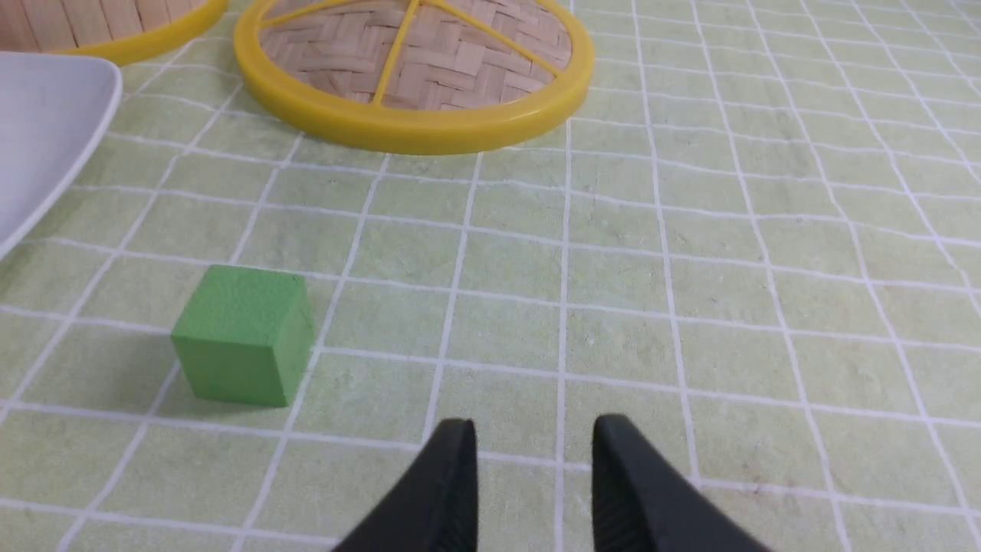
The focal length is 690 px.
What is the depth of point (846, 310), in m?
0.312
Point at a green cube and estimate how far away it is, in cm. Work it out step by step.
Location: (245, 334)
Edge pixels: (174, 327), (312, 344)
Span in pixels = √((312 − 174)² + (344 − 327)²) = 139 px
Physical span ≈ 5.0 cm
Distance = focal length × physical span ÷ span in pixels = 690 × 5.0 ÷ 139 = 24.8 cm
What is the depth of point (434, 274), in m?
0.306
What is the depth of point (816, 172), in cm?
38.9
